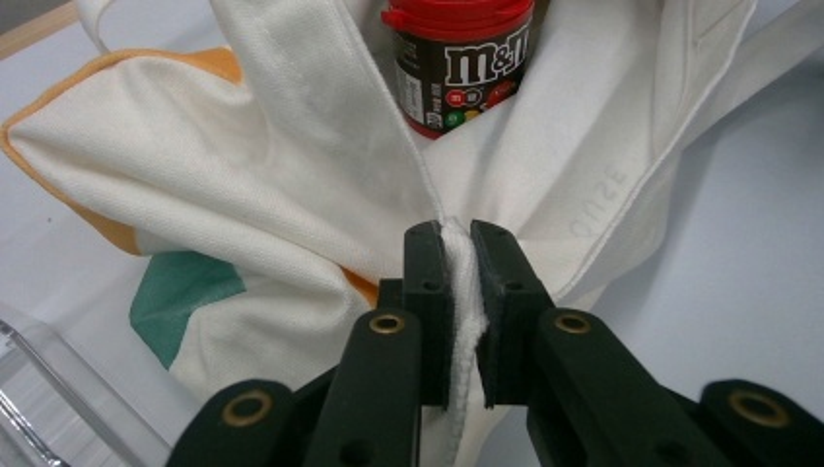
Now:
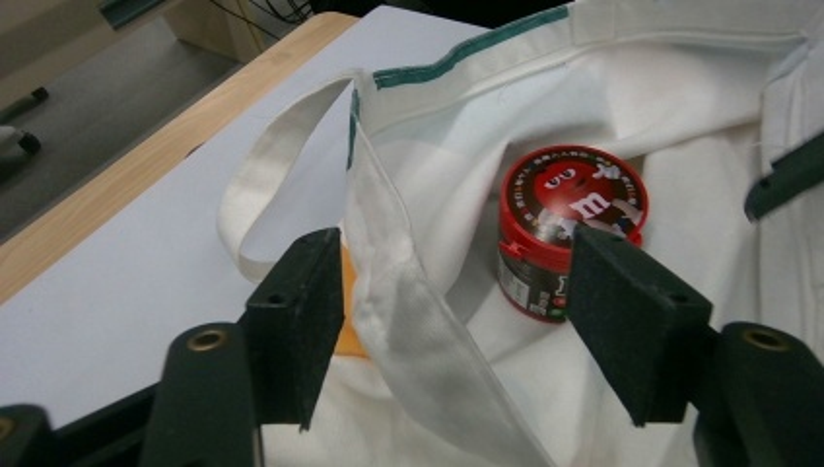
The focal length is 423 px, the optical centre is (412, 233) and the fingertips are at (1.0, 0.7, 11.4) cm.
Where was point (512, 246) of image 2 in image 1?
[394, 16]
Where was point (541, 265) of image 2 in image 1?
[422, 34]
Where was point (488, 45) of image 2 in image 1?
out of view
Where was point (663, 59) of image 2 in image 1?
out of view
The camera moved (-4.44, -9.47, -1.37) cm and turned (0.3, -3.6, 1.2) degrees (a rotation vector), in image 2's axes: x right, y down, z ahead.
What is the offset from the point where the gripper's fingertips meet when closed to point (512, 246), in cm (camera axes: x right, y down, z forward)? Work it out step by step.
In image 1: (394, 16)
Lens distortion: small
Corrected for the turn = (394, 16) rotated by (-0.3, 3.6, -1.2) degrees = (416, 19)
Shift in y = 19 − 246 = -227 px
Pixels from centre = 19 − 233 = -214 px
Depth = (focal length × move down − pixels from centre × move ahead) / shift = (423 × (-9.47) − (-214) × (-1.37)) / (-227) = (-4005.81 − 293.18) / (-227) = -4298.99 / (-227) = 18.9 cm
Right of the camera = (x − centre x) × depth / focal length = (512 − 412) × 18.9 / 423 = 4.5 cm
Down from the camera = (y − centre y) × depth / focal length = (246 − 233) × 18.9 / 423 = 0.6 cm
From the fingertips = (right, down, depth) − fingertips = (4.5, 0.6, 18.9) − (1.0, 0.7, 11.4) = (3.5, -0.1, 7.5) cm
Between the fingers? no
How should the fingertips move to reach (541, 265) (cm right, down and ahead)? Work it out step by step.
In image 1: (422, 34)
Lens distortion: small
Corrected for the turn = (422, 34) rotated by (-0.3, 3.6, -1.2) degrees = (444, 36)
Shift in y = 36 − 265 = -229 px
Pixels from centre = 36 − 233 = -197 px
Depth = (focal length × move down − pixels from centre × move ahead) / shift = (423 × (-9.47) − (-197) × (-1.37)) / (-229) = (-4005.81 − 269.89) / (-229) = -4275.7 / (-229) = 18.7 cm
Right of the camera = (x − centre x) × depth / focal length = (541 − 412) × 18.7 / 423 = 5.7 cm
Down from the camera = (y − centre y) × depth / focal length = (265 − 233) × 18.7 / 423 = 1.4 cm
From the fingertips = (right, down, depth) − fingertips = (5.7, 1.4, 18.7) − (1.0, 0.7, 11.4) = (4.7, 0.7, 7.3) cm
Between the fingers? no
